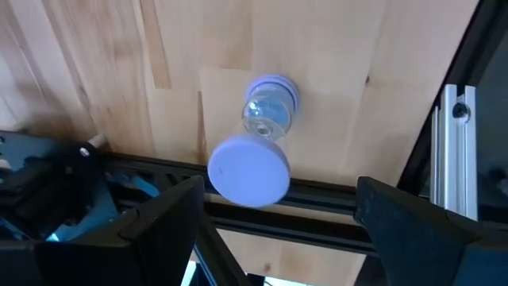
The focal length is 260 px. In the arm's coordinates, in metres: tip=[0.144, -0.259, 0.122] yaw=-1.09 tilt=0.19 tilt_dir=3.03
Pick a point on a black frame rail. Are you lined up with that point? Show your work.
Black frame rail: at (317, 229)
Where the gripper would land: (280, 164)
Offset right in the image ~ 0.041 m
Offset up in the image ~ -0.139 m
Image right, in the arm's axes = (cos(yaw), sin(yaw)) = (cos(-1.09), sin(-1.09)) = (0.462, -0.887)
Image up, in the arm's axes = (-sin(yaw), cos(yaw)) = (0.887, 0.462)
Move = offset right * image right + offset up * image up = 0.041 * (0.462, -0.887) + (-0.139) * (0.887, 0.462) = (-0.104, -0.101) m
Target = tip + move = (0.144, -0.259) + (-0.104, -0.101) = (0.040, -0.360) m
Distance to move = sqrt((-0.104)**2 + (-0.101)**2) = 0.145 m
Lined up (within 0.02 m)? 0.145 >= 0.02, so no
